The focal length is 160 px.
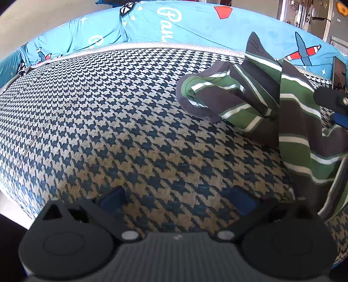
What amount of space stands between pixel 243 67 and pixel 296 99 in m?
0.08

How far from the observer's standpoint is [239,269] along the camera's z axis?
4.0cm

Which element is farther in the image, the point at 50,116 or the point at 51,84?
the point at 51,84

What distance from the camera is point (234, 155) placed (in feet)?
0.59

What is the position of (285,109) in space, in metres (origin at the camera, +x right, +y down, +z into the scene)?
(0.112, -0.042, 0.138)

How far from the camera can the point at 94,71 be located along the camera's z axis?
345 mm

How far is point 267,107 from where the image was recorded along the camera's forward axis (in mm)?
173

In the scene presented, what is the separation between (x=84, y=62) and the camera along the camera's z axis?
39.7 centimetres

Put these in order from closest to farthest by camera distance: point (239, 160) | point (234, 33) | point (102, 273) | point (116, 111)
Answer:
point (102, 273) → point (239, 160) → point (116, 111) → point (234, 33)

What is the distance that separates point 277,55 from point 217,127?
0.43 metres

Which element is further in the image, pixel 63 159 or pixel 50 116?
pixel 50 116

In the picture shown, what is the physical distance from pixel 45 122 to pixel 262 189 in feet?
1.18

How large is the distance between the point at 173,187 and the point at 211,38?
47.5cm

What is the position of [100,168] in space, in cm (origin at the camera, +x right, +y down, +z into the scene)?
(-8.7, 2.2, 16.7)

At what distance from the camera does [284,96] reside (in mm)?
141

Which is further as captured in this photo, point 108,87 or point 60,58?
point 60,58

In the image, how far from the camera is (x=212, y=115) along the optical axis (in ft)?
0.68

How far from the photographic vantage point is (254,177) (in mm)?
160

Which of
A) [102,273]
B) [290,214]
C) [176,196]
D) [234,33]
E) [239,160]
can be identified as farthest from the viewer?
[234,33]

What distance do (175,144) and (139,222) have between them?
9.6 cm

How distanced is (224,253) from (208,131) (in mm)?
169

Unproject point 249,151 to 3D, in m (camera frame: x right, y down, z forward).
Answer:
(0.086, 0.002, 0.183)

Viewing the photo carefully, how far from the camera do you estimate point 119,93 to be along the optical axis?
0.903 ft
